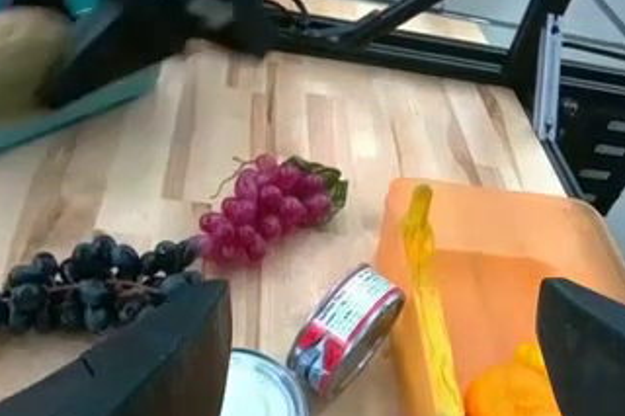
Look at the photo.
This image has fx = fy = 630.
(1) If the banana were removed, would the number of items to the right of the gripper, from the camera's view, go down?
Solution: Yes.
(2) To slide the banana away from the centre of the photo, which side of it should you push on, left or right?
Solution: Left.
